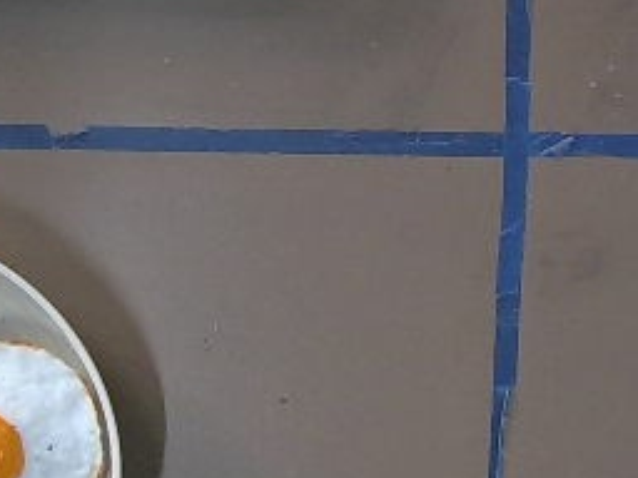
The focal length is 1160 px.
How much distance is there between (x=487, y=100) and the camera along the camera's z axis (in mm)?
466

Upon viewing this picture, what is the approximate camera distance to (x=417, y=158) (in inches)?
18.50

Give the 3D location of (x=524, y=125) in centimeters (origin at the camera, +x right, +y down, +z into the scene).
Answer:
(8.3, -4.6, 46.6)

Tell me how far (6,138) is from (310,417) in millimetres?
169

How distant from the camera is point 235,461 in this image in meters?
0.489

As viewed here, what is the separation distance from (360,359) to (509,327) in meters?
0.064

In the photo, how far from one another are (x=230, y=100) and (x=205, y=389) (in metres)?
0.120

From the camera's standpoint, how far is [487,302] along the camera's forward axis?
0.477 metres

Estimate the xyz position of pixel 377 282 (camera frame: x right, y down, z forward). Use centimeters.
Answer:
(2.4, 1.8, 47.7)

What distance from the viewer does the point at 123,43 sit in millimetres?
468

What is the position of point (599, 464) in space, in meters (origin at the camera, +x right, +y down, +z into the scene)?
(0.118, 0.095, 0.484)

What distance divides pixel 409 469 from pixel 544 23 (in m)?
0.193

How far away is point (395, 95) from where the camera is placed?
467 mm

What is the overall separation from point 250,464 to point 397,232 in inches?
4.57

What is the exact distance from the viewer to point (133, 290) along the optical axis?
18.93 inches

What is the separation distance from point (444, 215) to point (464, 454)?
102mm

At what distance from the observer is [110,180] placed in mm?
476

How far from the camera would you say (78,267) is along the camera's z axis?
1.577 ft
